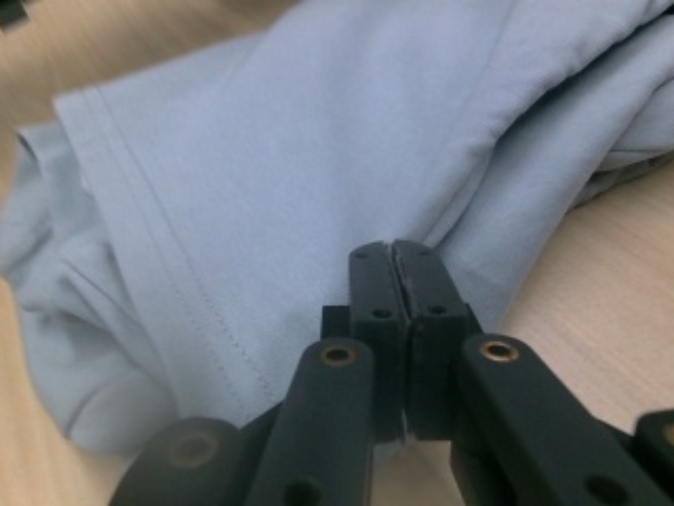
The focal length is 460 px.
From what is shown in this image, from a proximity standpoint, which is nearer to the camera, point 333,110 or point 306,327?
point 306,327

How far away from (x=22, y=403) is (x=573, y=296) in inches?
6.54

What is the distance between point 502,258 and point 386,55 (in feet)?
0.34

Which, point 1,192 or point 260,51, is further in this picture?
point 1,192

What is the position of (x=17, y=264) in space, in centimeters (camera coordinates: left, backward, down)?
(11.3, -16.4, 0.4)

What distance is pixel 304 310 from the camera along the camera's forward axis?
0.09 meters

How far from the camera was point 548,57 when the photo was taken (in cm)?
10.8

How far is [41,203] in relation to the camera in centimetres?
17.2

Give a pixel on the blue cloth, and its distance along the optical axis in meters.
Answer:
[325, 159], 0.141 meters

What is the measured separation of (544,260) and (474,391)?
0.07 meters

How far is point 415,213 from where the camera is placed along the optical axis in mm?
102

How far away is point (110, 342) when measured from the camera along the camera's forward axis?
0.13m

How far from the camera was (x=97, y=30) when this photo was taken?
29.2 cm

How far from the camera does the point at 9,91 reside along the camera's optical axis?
0.890ft

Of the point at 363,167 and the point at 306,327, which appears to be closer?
the point at 306,327

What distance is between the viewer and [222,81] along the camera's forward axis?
0.594ft

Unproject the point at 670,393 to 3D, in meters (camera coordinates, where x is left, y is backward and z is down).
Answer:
(-0.076, -0.101, 0.032)

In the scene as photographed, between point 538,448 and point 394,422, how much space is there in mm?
30
